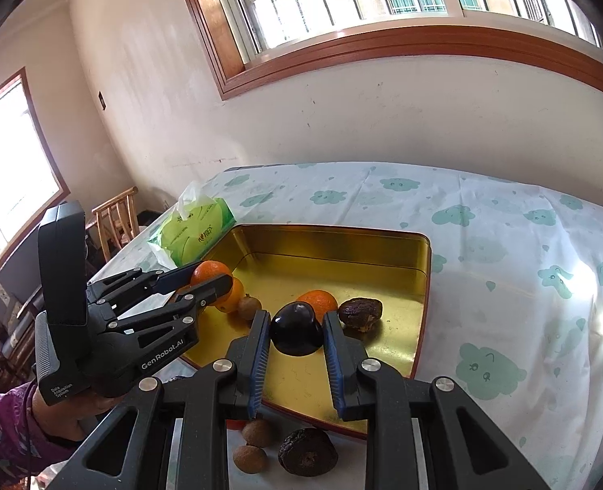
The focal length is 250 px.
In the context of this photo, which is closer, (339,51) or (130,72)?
(339,51)

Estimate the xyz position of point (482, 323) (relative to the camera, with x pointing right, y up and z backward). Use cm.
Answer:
(16.1, -6.8, -16.9)

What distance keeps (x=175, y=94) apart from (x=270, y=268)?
42.41 inches

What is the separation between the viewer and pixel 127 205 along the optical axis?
1.00m

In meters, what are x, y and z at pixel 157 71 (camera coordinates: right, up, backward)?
(-0.697, 0.860, -0.844)

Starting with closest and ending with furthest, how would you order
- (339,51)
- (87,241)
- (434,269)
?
1. (434,269)
2. (339,51)
3. (87,241)

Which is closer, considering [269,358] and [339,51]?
[269,358]

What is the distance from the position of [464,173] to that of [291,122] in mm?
505

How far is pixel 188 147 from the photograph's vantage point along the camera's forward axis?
110.8cm

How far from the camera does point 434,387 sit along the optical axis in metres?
0.06

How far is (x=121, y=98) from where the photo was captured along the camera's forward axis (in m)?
1.24

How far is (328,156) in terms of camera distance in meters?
0.68

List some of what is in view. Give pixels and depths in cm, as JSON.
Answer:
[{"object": "dark glossy fruit", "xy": [297, 327], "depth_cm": 10.6}, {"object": "cloud-print tablecloth", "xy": [500, 263], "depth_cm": 20.9}, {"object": "green tissue pack", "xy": [195, 230], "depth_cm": 35.4}]

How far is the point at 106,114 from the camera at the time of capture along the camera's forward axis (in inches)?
63.37

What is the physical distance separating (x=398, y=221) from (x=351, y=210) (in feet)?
0.25

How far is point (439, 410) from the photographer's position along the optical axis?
0.05 metres

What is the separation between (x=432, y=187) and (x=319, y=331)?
1.124 feet

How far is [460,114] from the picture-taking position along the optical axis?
1.276 ft
